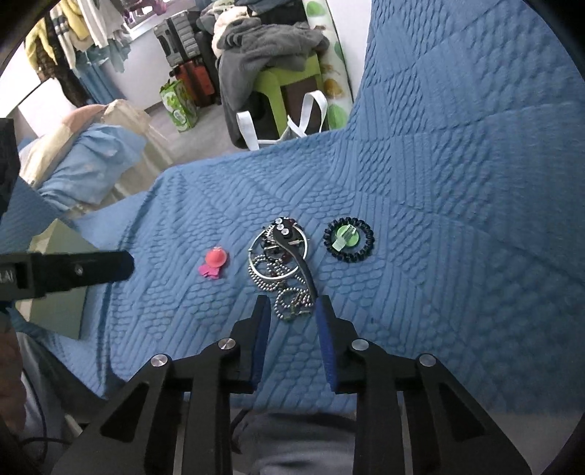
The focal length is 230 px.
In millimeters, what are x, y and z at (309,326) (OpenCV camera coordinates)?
(18, 78, 202)

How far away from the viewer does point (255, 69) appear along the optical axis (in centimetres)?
44.4

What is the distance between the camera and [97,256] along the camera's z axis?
9.0 centimetres

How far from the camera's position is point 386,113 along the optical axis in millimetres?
178

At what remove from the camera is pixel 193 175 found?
0.33m

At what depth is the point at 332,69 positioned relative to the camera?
56.1cm

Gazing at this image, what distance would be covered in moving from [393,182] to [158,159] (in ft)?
3.24

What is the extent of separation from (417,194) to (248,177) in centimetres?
22.7

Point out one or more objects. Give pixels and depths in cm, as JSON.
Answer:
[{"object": "pink charm", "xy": [214, 264], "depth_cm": 24.0}, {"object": "blue quilted cover", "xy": [457, 205], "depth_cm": 10.7}, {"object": "black strap", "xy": [303, 266], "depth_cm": 21.7}]

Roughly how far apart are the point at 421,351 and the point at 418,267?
0.07 meters

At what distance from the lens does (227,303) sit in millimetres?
224

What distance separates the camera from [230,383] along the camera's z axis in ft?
0.21

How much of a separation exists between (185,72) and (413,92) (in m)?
1.66

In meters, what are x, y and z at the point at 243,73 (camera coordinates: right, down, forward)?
(-0.123, -0.451, 0.458)

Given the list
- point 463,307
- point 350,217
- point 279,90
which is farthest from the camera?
point 279,90

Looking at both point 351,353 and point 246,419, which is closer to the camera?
point 351,353

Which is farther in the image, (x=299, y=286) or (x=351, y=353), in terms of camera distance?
(x=299, y=286)

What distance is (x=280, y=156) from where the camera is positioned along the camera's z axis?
0.32 meters
